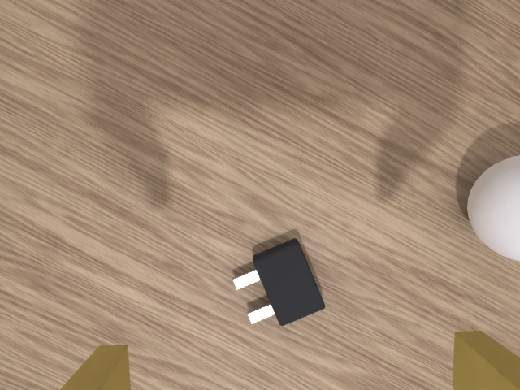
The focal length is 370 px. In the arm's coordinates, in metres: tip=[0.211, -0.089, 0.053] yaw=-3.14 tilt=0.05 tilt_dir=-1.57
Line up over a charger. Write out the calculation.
Charger: at (283, 283)
Where the gripper would land: (273, 278)
Gap right in the image ≈ 0.006 m
Gap up in the image ≈ -0.003 m
Image right, in the arm's axes = (cos(yaw), sin(yaw)) = (cos(-3.14), sin(-3.14)) = (-1.000, -0.002)
Image up, in the arm's axes = (-sin(yaw), cos(yaw)) = (0.002, -1.000)
Move = gap right * image right + gap up * image up = 0.006 * (-1.000, -0.002) + (-0.003) * (0.002, -1.000) = (-0.006, 0.003) m
Target = tip + move = (0.211, -0.089) + (-0.006, 0.003) = (0.205, -0.086) m
Distance to move = sqrt((-0.006)^2 + 0.003^2) = 0.007 m
Lined up before the move (within 0.02 m)? 0.007 < 0.02, so yes
